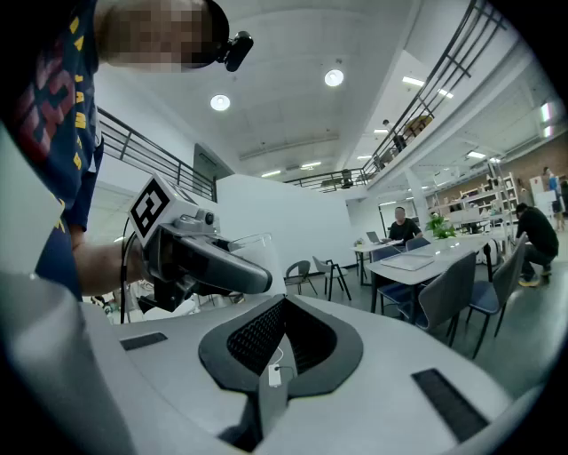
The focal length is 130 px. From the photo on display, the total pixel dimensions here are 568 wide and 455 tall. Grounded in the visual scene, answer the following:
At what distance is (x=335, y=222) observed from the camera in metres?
3.750

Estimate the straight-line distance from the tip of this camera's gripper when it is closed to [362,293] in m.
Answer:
2.557

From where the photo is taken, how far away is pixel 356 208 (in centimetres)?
617.8

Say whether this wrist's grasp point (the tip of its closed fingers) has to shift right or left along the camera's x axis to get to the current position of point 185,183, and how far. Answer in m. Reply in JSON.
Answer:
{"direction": "left", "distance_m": 2.692}

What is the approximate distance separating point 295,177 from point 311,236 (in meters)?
5.806

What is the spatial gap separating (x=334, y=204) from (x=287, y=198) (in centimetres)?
138.0

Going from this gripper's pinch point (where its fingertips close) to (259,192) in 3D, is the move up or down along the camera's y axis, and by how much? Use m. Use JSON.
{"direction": "up", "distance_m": 1.110}

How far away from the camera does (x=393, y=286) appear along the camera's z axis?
41.90 inches

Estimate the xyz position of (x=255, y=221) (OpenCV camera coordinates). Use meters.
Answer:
(-0.827, -0.176, 3.846)

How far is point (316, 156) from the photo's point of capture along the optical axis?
302.18 inches

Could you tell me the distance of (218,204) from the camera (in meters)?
4.166

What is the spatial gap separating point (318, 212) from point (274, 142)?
15.724 ft

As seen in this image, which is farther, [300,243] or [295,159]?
[295,159]

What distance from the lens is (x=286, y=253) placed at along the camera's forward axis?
141.37 inches

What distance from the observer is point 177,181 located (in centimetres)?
280.3

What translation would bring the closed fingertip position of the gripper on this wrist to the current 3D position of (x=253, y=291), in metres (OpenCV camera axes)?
(-0.023, 0.010, 0.017)

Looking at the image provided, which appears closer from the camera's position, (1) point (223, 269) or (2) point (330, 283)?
(1) point (223, 269)

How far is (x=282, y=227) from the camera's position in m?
3.717

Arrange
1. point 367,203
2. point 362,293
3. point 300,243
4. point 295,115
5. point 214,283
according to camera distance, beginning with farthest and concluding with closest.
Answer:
point 367,203, point 295,115, point 300,243, point 362,293, point 214,283

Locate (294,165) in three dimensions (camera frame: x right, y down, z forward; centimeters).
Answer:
(67.9, -397.3, 812.7)

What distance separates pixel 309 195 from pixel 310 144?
177.32 inches

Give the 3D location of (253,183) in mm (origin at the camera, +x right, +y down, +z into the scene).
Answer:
(-925, -1356, 3944)

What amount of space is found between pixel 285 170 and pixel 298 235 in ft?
19.304

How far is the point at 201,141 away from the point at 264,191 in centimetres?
282.5

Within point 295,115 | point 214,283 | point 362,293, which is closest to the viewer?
point 214,283

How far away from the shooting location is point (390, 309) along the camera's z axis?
1.122 m
